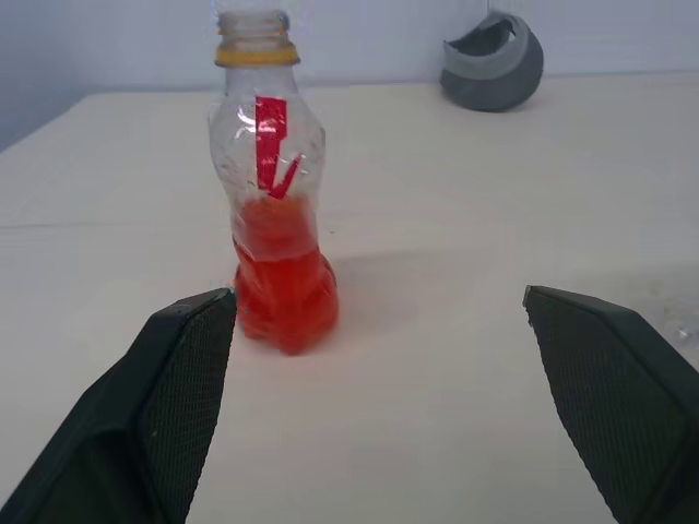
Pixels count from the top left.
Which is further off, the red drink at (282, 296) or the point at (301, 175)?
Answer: I'd go with the red drink at (282, 296).
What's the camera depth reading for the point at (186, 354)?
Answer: Around 7.2 cm.
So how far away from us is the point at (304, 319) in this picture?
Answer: Its depth is about 22.0 cm.
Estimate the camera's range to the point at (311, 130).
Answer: Close to 18.0 cm.
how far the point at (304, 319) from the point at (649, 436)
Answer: It comes to 17.1 cm.
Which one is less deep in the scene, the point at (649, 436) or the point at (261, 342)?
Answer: The point at (649, 436) is in front.
